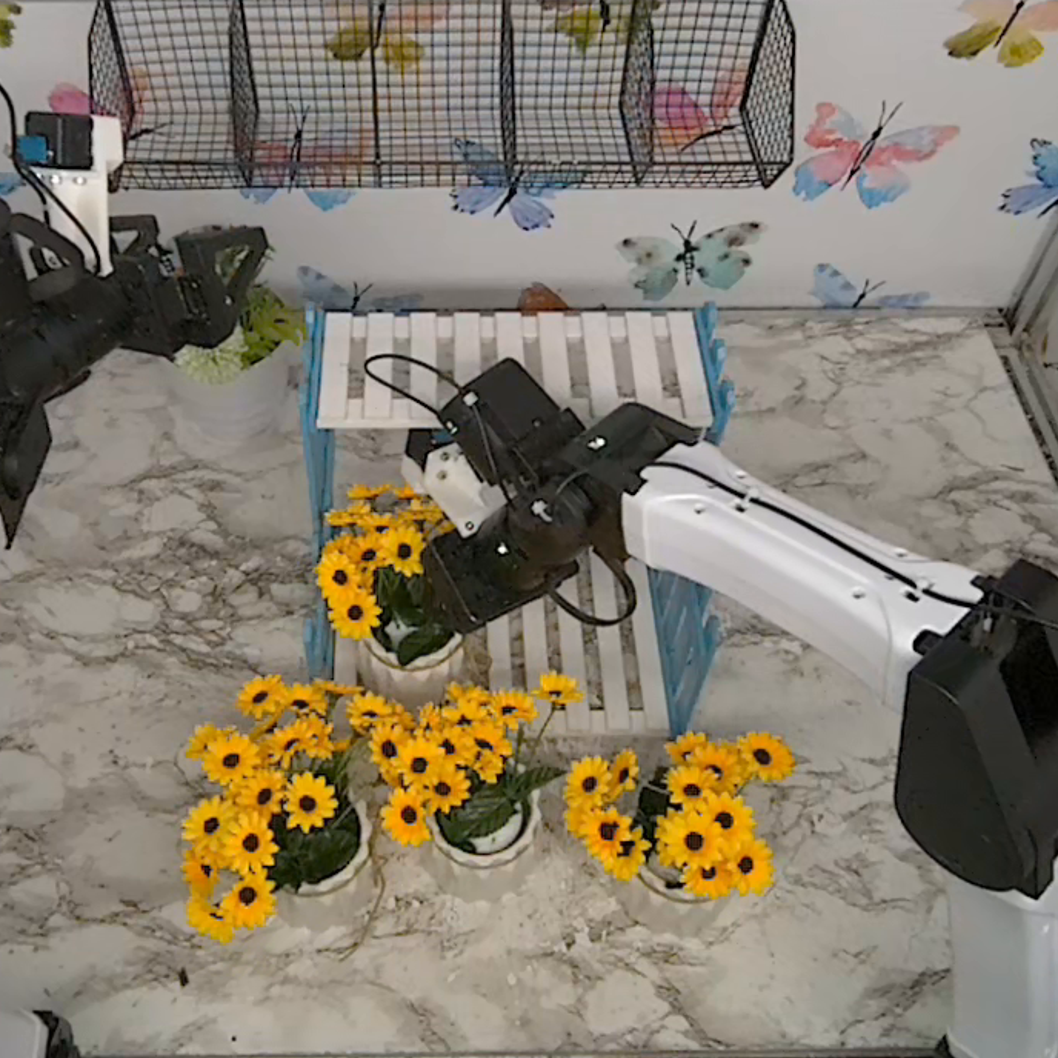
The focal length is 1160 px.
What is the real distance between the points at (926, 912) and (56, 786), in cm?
66.6
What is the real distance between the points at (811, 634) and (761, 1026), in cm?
39.4
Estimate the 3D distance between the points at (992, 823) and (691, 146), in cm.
76.2
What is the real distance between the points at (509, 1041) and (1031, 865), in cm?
42.4
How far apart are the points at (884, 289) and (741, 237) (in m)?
0.19
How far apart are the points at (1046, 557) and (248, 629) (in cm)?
71.5
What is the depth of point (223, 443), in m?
1.13
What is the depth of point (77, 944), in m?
0.84
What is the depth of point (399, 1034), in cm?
80.1
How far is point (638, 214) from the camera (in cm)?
118.3
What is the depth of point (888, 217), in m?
1.18
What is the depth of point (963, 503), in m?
1.09
